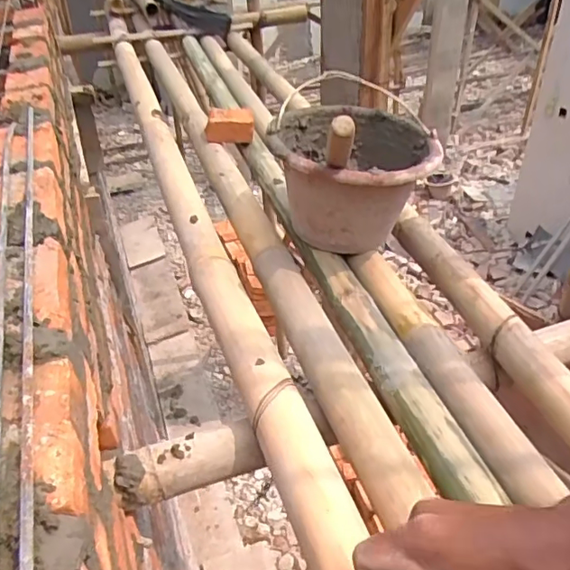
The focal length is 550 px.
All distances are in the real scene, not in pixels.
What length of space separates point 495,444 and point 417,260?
14.25 inches

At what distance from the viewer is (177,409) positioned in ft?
9.30

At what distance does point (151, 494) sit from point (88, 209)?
2.433ft

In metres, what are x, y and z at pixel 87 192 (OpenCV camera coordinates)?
(-0.421, -0.197, 1.164)

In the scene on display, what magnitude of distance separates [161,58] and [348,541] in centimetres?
147.8

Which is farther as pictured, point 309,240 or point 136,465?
point 309,240

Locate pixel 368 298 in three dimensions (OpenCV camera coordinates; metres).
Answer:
(0.114, 0.018, 0.743)

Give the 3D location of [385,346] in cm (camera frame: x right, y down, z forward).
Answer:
(12.5, 7.7, 67.9)

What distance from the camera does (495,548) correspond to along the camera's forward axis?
0.29 m

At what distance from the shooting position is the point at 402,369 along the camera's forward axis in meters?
0.65

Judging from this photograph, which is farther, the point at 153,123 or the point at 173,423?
the point at 173,423

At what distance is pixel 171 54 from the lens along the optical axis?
5.264 ft

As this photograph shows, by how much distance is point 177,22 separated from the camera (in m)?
1.78

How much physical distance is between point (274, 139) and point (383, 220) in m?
0.19

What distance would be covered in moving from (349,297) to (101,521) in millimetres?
423

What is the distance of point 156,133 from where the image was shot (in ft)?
3.71

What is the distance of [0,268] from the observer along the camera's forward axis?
1.843 ft

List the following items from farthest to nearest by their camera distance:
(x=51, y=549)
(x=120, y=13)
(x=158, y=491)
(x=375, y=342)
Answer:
(x=120, y=13)
(x=375, y=342)
(x=158, y=491)
(x=51, y=549)

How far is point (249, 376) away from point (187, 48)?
128.2 cm

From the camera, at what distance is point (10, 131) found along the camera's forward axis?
0.83m

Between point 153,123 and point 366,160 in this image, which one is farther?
point 153,123

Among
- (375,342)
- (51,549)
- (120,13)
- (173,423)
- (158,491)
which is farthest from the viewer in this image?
(173,423)

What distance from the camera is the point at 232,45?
5.575 feet
